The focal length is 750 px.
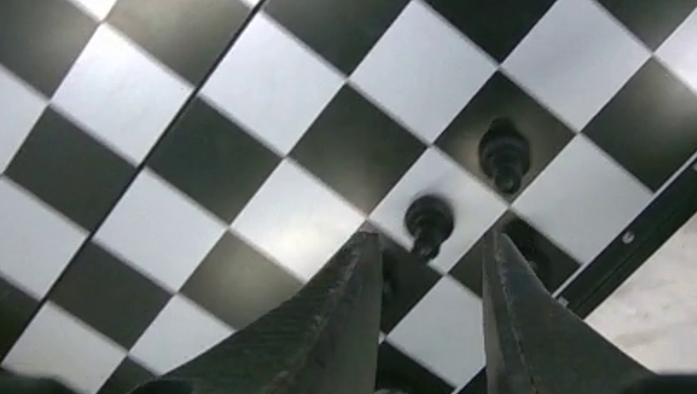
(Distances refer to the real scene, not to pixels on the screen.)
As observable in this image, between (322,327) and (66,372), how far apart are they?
0.691ft

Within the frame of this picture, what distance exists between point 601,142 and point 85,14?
155mm

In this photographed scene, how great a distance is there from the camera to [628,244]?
0.229 meters

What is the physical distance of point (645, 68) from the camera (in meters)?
0.206

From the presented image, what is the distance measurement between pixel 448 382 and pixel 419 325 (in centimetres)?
2.5

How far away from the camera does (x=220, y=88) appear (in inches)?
9.00

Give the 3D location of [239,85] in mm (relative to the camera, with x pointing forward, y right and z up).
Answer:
(227, -31, 33)

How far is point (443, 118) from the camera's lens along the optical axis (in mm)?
221

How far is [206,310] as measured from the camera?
0.859 feet

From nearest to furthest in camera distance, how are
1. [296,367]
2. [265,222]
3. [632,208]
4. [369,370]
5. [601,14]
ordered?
[296,367] < [369,370] < [601,14] < [632,208] < [265,222]

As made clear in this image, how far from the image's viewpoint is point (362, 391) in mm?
117

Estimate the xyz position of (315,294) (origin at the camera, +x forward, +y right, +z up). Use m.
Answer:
(0.111, -0.004, -0.014)

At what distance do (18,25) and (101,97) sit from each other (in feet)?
0.099

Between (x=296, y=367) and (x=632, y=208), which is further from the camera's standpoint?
(x=632, y=208)

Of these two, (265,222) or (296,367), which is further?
(265,222)

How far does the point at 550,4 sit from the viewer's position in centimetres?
20.3

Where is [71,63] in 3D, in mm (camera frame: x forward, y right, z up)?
(233, -80, 40)

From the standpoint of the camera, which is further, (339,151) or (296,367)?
(339,151)

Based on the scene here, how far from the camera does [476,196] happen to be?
0.755 feet

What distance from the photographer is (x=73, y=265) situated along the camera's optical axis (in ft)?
0.860

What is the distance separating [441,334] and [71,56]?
0.469ft

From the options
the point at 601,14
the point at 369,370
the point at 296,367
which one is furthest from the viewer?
the point at 601,14

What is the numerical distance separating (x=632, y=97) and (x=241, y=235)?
5.08 inches
